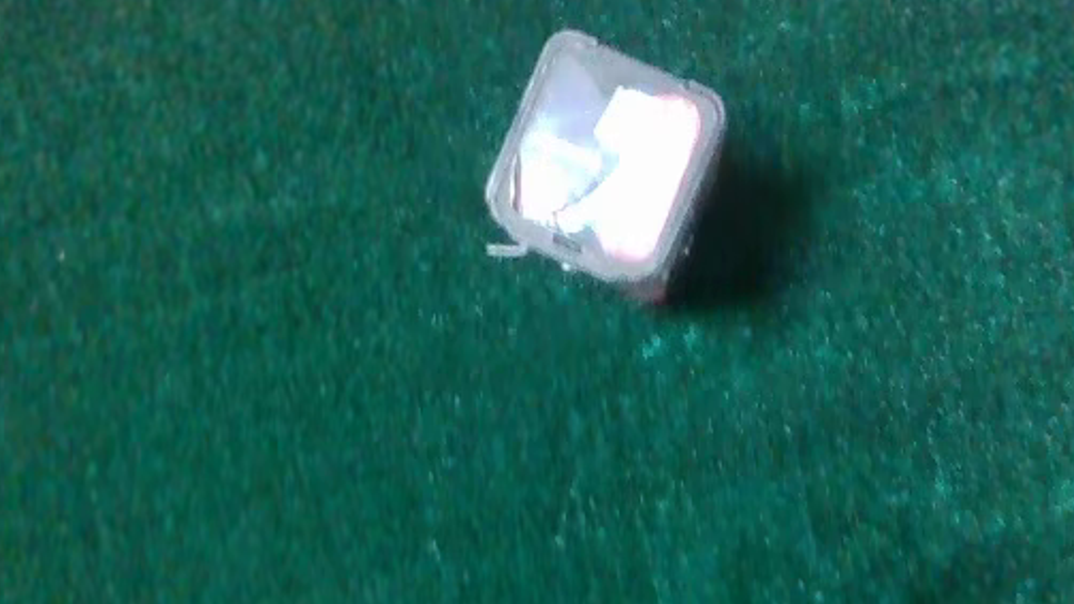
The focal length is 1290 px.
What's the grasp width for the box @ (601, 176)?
43 mm wide.

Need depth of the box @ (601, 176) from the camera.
Depth: 279 mm.

